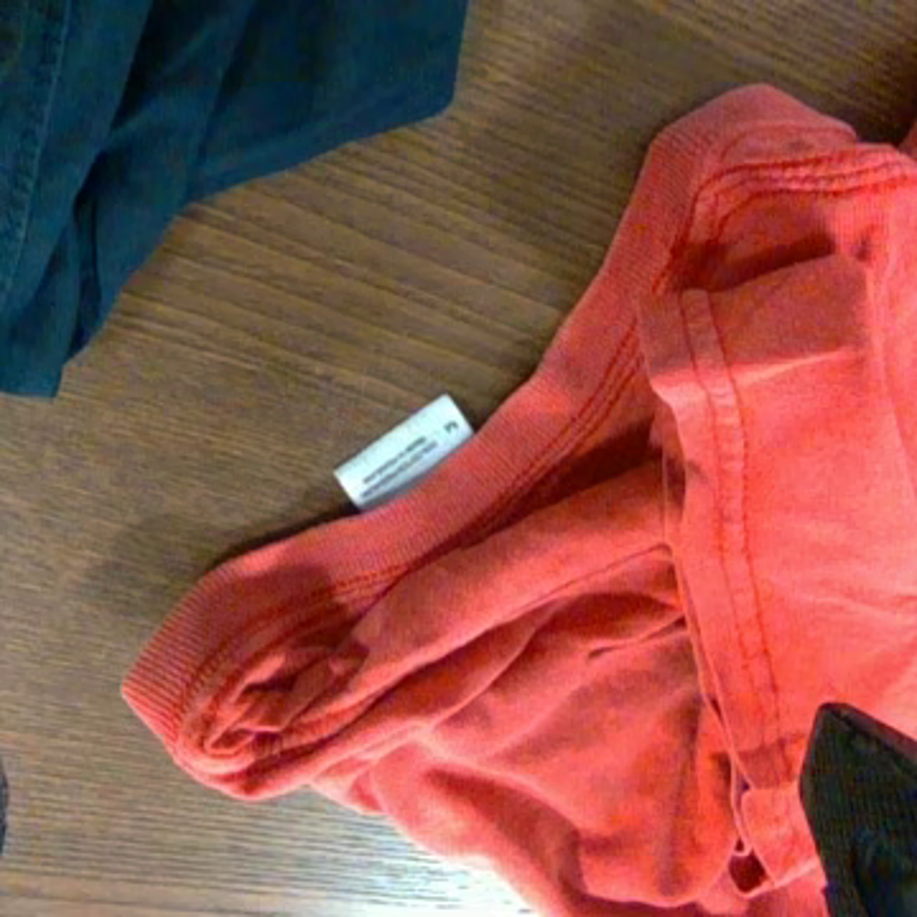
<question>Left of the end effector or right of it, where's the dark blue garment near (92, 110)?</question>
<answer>left</answer>
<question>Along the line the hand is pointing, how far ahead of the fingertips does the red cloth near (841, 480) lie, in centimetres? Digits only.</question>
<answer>8.1</answer>
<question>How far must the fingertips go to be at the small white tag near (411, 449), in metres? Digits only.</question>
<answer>0.111</answer>
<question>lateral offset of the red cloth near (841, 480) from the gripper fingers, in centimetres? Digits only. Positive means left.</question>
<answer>-8.9</answer>
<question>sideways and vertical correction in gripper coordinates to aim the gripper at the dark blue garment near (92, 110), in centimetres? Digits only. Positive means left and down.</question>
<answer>5.3, -6.4</answer>
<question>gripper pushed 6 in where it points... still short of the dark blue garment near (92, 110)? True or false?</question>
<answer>False</answer>
